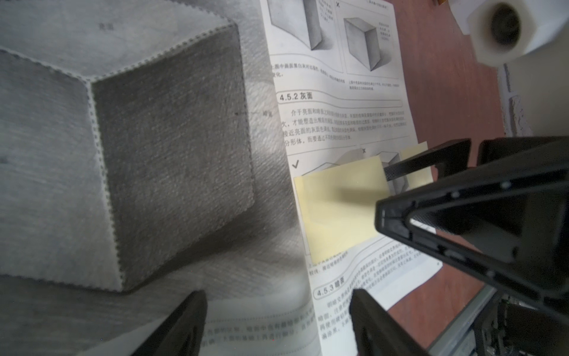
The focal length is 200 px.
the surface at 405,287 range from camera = 193 millimeters
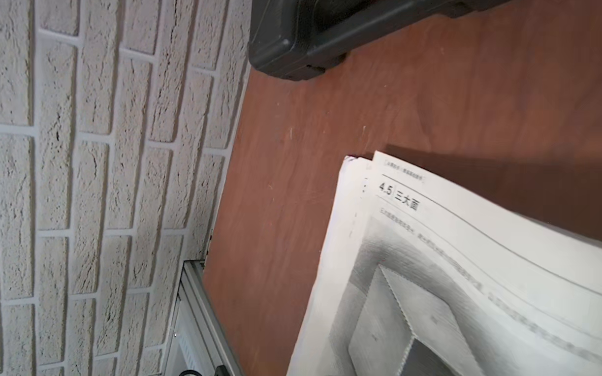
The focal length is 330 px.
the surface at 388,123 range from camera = 264 millimeters
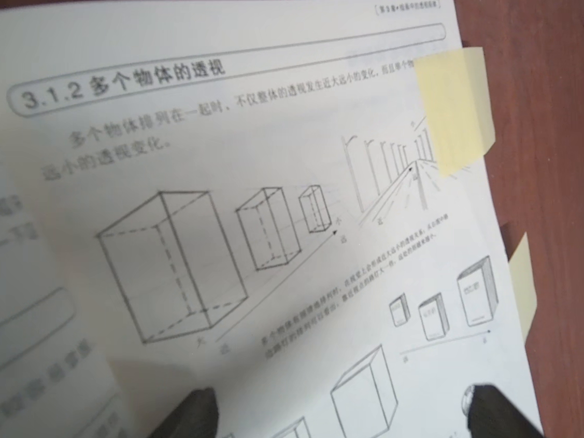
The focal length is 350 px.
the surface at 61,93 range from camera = 94 millimeters
